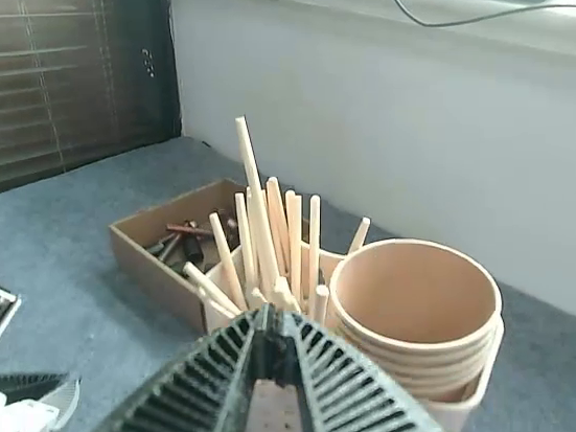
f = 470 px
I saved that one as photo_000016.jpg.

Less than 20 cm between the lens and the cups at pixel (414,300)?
nope
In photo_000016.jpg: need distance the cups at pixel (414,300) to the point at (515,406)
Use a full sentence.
In the real scene, the cups at pixel (414,300) and the point at (515,406) are separated by 19.5 cm, point to point.
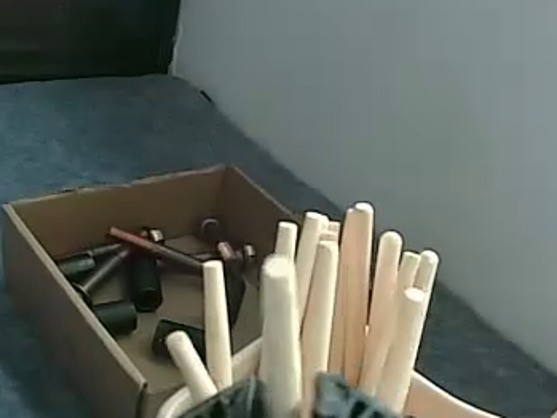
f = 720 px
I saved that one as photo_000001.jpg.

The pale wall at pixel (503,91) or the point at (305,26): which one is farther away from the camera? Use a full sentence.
Of the pale wall at pixel (503,91) and the point at (305,26), the camera is farther from the point at (305,26).
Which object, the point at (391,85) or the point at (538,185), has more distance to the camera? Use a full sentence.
Between the point at (391,85) and the point at (538,185), the more distant from the lens is the point at (391,85).
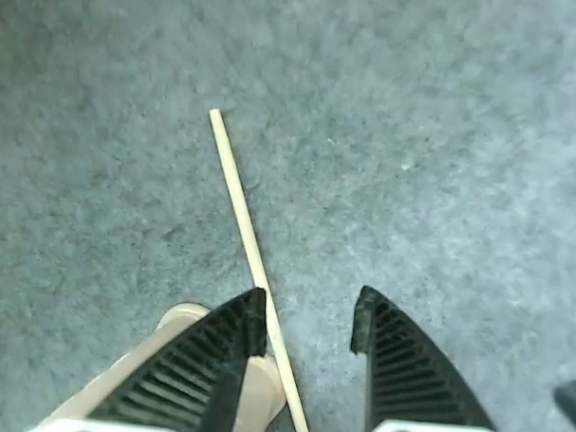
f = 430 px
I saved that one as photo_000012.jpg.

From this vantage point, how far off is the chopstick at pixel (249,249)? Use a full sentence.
From where the picture was taken, the chopstick at pixel (249,249) is about 19.3 cm away.
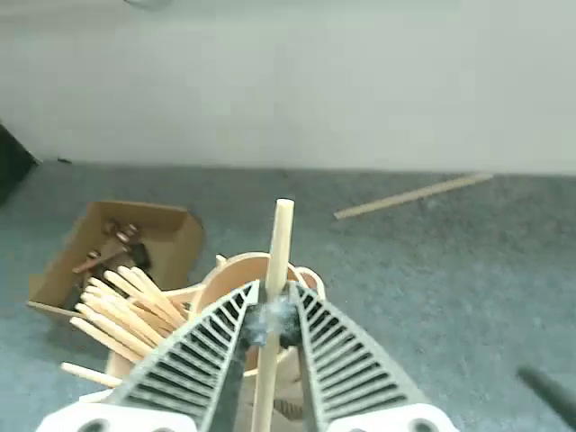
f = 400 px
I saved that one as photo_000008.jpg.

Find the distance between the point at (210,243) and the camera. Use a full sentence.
Along the camera's viewing axis, the point at (210,243) is 50.9 cm out.
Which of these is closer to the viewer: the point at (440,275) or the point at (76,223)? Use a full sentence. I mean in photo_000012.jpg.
Depth-wise, of the point at (440,275) and the point at (76,223), the nearer is the point at (440,275).
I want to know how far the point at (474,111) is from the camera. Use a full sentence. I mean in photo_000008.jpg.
The photo places the point at (474,111) at a depth of 41.8 cm.
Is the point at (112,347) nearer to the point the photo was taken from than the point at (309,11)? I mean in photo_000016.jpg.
yep
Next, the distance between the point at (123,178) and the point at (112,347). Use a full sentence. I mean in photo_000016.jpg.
The straight-line distance between the point at (123,178) and the point at (112,347) is 30.8 cm.
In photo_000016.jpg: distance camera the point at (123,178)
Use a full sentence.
The photo places the point at (123,178) at a depth of 65.7 cm.
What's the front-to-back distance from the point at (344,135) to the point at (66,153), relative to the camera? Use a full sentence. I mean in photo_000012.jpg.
The range offset of the point at (66,153) beyond the point at (344,135) is 4.0 cm.
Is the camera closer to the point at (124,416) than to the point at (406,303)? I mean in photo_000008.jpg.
yep
